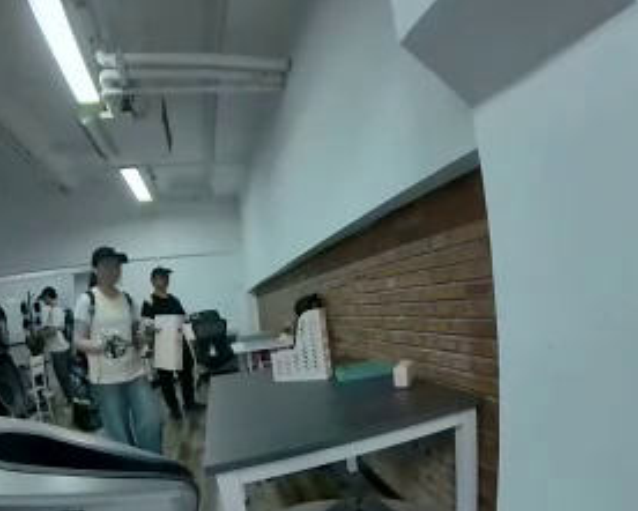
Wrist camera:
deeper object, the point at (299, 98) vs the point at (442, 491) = point at (299, 98)
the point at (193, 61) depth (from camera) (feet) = 7.4
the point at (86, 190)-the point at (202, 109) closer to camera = point at (202, 109)
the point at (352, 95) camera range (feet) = 4.9
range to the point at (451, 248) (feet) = 3.6
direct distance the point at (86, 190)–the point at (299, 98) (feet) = 15.1
